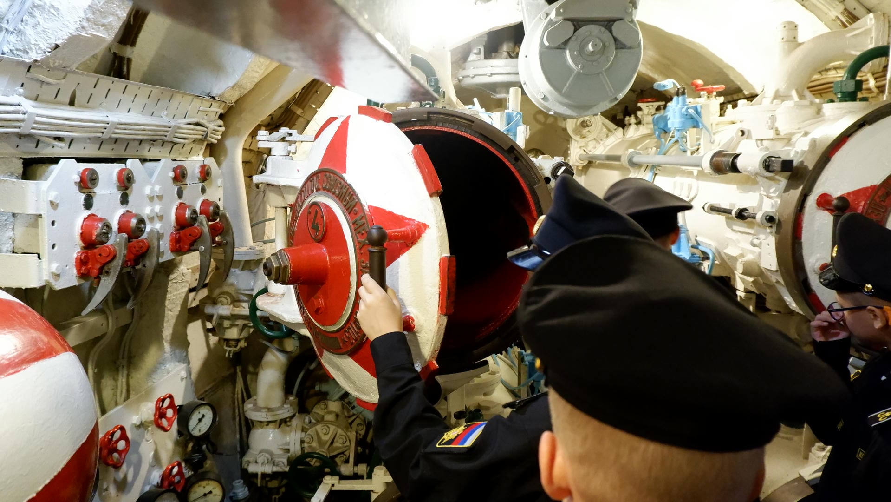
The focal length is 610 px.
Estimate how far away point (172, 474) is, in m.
1.41
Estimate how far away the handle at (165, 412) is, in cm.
138.5
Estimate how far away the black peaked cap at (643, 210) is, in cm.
168.0
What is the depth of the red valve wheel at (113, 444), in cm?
121.2
